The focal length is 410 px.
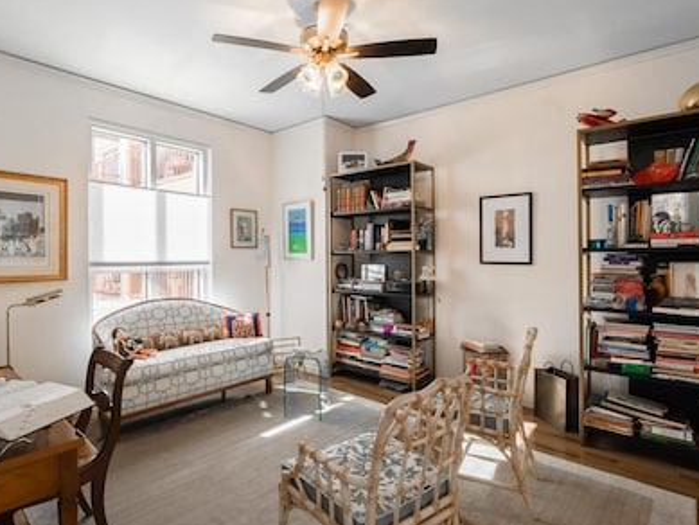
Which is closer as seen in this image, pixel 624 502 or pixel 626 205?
pixel 624 502

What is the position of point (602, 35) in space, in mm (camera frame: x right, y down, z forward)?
(1703, -1550, 2915)

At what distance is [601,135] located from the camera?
10.1 feet

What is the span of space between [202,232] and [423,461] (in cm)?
357

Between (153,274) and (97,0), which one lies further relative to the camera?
(153,274)

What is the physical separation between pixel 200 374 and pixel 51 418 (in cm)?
217

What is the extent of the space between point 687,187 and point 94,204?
451cm

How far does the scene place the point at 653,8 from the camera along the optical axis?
2629mm

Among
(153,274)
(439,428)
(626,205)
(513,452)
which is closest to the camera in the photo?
(439,428)

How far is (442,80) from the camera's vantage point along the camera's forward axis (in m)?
3.55

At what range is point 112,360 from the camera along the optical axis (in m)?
1.84

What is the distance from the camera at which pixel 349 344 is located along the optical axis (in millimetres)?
4399

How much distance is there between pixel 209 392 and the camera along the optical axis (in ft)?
11.1

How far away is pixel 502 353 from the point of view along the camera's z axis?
3695mm

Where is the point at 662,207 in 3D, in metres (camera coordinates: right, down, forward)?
(2.03, -0.36, 2.85)

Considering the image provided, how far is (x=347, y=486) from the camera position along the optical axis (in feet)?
4.39

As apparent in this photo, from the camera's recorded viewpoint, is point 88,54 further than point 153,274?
No

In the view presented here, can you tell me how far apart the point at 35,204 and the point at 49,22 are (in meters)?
1.35

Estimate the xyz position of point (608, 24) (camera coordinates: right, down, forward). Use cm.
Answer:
(166, -155, 279)

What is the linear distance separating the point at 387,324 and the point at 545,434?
5.18 ft

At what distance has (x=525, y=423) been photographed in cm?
337

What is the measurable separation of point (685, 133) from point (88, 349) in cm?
487

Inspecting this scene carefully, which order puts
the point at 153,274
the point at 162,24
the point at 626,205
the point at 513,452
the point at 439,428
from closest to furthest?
the point at 439,428, the point at 513,452, the point at 162,24, the point at 626,205, the point at 153,274
